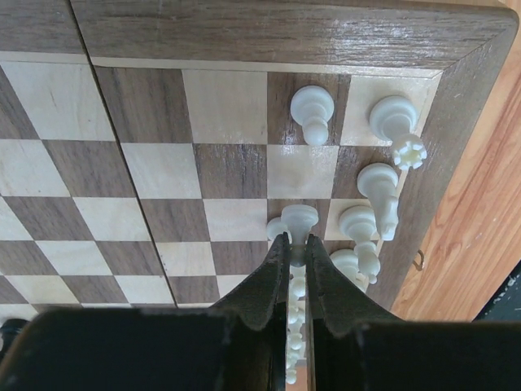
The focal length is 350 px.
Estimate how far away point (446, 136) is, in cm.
14.6
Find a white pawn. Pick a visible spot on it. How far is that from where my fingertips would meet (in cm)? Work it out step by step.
Where the fingertips would meet: pixel (299, 240), depth ~ 14.9 cm
White pawn: pixel (357, 219), depth ~ 16.7 cm
Forward = object depth - fingertip depth = 16.7 - 14.9 = 1.8 cm
Right of the fingertips ~ 2.7 cm
Down from the fingertips ~ -0.8 cm
Straight-line distance = sqrt(forward**2 + right**2 + down**2) = sqrt(1.8**2 + 2.7**2 + (-0.8)**2) = 3.3 cm
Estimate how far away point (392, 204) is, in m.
0.138
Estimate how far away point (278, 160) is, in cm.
14.9
